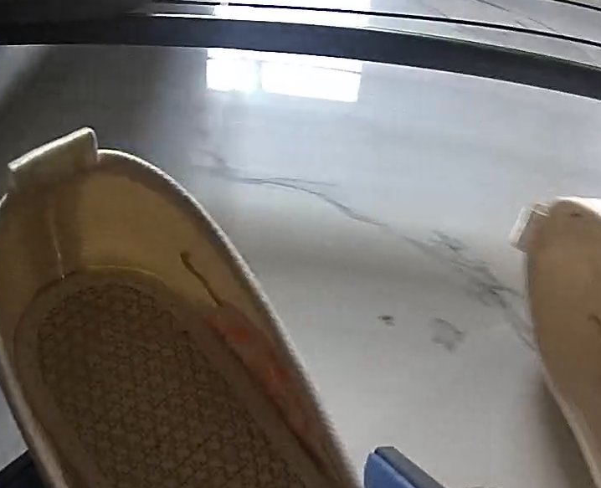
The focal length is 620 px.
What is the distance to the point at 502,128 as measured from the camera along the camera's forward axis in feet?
1.10

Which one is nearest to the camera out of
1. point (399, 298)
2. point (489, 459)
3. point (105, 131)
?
point (489, 459)

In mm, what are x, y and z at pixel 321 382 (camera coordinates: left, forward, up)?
(-8, 230, -51)

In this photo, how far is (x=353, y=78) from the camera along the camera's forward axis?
0.36 m

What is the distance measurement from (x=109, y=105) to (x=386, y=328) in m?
0.20

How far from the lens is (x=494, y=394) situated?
0.753 ft

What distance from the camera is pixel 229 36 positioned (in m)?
0.28

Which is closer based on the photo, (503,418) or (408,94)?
(503,418)

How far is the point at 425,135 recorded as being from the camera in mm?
325

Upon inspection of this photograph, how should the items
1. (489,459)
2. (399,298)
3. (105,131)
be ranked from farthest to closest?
1. (105,131)
2. (399,298)
3. (489,459)

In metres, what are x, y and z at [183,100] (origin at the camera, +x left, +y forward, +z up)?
(0.063, 0.336, 0.080)

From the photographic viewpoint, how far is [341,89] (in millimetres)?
347

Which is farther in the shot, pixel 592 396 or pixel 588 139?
pixel 588 139

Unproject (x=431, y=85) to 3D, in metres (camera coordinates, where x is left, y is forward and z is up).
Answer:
(-0.078, 0.355, 0.093)

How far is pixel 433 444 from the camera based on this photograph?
21.6 cm

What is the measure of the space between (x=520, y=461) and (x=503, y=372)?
0.122ft

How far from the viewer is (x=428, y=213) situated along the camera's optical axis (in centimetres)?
28.9

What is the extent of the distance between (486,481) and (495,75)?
17.8cm

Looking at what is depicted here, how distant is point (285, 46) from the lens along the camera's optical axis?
0.906 ft

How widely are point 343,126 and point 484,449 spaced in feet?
0.59

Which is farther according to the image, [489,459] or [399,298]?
[399,298]

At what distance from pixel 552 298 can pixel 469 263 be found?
0.152 ft

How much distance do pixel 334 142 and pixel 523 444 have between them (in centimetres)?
17.4
